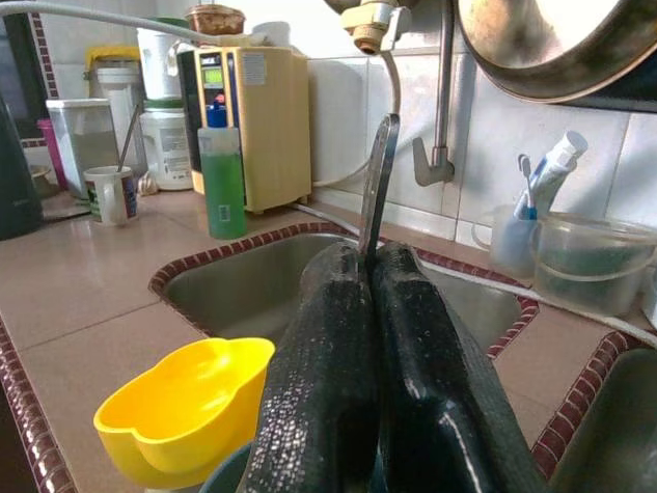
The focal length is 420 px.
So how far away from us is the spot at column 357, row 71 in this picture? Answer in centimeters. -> 71.1 cm.
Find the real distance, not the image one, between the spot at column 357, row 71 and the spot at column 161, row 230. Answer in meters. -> 0.432 m.
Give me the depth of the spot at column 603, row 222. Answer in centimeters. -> 47.0 cm.
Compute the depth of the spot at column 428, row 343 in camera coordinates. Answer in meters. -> 0.062 m.
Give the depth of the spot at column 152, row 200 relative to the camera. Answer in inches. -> 34.9 in.
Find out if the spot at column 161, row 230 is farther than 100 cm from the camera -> No.
